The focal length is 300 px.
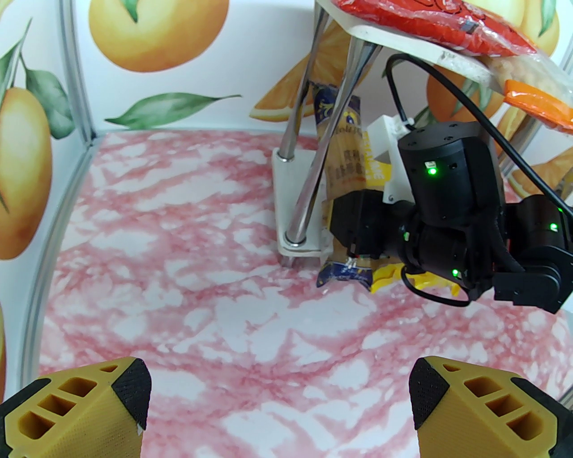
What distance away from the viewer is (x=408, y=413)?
1.083 feet

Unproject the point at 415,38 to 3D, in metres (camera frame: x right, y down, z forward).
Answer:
(0.093, -0.130, 0.155)

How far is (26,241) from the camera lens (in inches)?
15.02

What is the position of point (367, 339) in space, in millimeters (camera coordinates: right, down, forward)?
(125, 151, 392)

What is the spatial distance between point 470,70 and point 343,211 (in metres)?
0.198

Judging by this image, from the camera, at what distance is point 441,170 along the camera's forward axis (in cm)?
16.8

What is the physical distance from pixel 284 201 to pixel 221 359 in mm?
229

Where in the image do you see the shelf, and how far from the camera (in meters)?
[403,42], 0.159 meters

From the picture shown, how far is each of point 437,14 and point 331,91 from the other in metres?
0.241

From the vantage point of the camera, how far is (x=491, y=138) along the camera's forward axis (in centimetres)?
15.3

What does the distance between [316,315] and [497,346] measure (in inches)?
14.07

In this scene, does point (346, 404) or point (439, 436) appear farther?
point (346, 404)

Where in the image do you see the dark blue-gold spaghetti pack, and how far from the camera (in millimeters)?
(347, 147), 352 millimeters

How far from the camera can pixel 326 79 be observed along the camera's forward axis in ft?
1.813

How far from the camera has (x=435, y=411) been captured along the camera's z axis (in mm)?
70

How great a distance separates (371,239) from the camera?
278 mm

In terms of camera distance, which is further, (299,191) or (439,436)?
(299,191)

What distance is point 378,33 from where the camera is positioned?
15.6 centimetres
